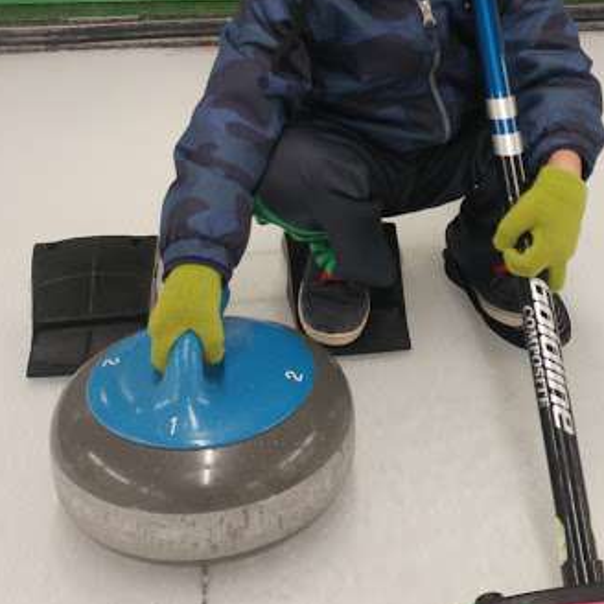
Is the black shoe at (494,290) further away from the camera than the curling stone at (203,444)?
yep
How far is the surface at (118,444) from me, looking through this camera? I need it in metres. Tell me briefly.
The surface at (118,444) is at a depth of 1.253 m.
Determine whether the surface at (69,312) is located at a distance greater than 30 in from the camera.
yep
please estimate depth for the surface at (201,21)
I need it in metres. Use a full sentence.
In camera coordinates, the surface at (201,21) has a depth of 2.524 m.
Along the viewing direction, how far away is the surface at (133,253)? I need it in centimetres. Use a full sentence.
The camera is separated from the surface at (133,253) by 162.3 cm.
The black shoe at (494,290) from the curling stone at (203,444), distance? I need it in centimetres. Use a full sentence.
Measured point to point, the black shoe at (494,290) and the curling stone at (203,444) are 48.6 cm apart.
